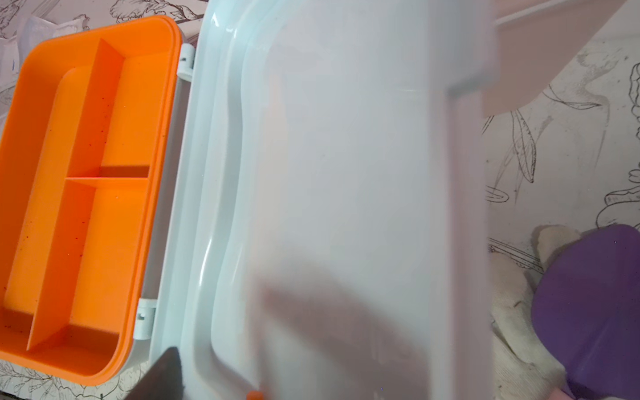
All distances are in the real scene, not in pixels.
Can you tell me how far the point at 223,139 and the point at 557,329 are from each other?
233mm

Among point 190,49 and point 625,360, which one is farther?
point 625,360

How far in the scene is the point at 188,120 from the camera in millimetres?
164

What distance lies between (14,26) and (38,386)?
538 millimetres

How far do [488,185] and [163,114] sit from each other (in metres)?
0.243

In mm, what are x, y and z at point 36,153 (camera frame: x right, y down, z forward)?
(-237, -36, 220)

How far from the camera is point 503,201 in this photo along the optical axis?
9.87 inches

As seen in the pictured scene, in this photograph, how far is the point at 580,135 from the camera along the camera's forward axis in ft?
0.822

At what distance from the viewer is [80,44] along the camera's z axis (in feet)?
0.692

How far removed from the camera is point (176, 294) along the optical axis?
0.146 metres

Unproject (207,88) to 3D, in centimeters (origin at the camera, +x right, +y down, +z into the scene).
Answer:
(-6.6, -6.0, 16.6)

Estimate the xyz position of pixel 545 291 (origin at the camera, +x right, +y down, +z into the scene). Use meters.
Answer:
(0.146, 0.056, 0.222)

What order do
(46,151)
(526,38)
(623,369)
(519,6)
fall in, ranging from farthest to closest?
(46,151) → (623,369) → (526,38) → (519,6)

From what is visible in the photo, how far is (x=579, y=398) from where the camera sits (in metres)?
0.201

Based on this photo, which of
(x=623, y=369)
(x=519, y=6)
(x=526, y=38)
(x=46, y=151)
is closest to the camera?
(x=519, y=6)

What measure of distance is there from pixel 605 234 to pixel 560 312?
2.44 inches

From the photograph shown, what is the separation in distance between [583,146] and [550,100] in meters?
0.039

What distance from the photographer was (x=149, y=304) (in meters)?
0.152

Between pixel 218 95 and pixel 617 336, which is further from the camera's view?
pixel 617 336

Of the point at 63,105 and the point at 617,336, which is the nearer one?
the point at 617,336

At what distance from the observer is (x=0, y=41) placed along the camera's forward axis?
0.430 m

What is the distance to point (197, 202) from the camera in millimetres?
156

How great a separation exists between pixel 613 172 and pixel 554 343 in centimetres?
12.2
